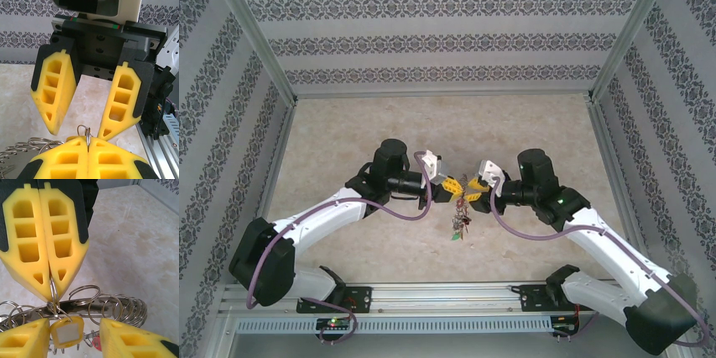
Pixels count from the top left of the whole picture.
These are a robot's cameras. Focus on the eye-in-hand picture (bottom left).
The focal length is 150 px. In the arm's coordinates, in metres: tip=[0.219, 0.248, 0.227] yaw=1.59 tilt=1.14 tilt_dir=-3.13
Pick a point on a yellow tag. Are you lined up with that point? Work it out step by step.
Yellow tag: at (67, 332)
Going straight down, the gripper lands at: (75, 327)
Offset right in the image ≈ -0.005 m
Offset up in the image ≈ -0.002 m
Image right, in the arm's axes = (cos(yaw), sin(yaw)) = (cos(1.59), sin(1.59)) = (-0.019, 1.000)
Image up, in the arm's axes = (-sin(yaw), cos(yaw)) = (-1.000, -0.019)
Move = offset right × image right + offset up × image up = -0.005 × (-0.019, 1.000) + (-0.002) × (-1.000, -0.019) = (0.002, -0.005) m
New position = tip + move = (0.219, 0.248) + (0.002, -0.005) = (0.221, 0.243) m
Distance to move = √(0.002² + (-0.005)²) = 0.005 m
Lined up (within 0.02 m)? 0.005 < 0.02, so yes
